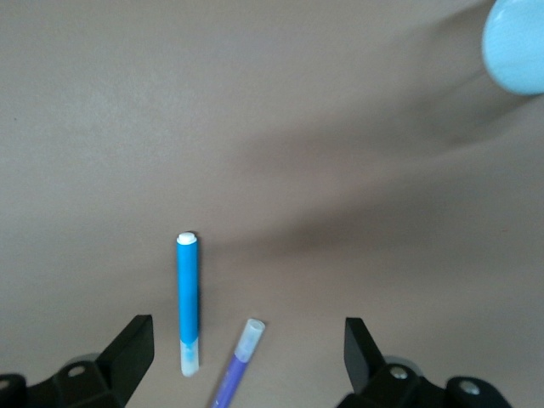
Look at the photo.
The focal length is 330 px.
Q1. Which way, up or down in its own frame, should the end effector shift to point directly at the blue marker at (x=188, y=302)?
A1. down

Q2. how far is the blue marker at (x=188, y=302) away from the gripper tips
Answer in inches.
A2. 5.1 inches

